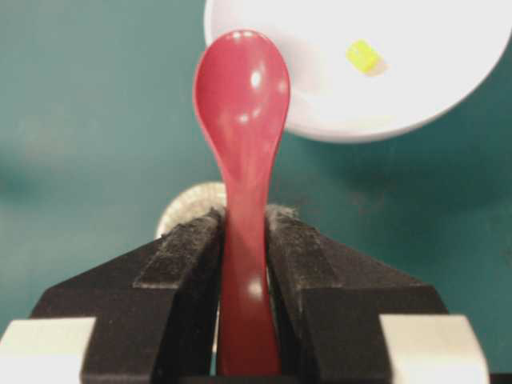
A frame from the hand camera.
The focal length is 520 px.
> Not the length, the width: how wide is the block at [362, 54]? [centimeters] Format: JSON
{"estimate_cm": 1.9}
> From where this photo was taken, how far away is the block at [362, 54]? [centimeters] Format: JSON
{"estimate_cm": 30.0}
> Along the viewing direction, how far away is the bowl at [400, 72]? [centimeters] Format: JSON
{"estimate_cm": 30.4}
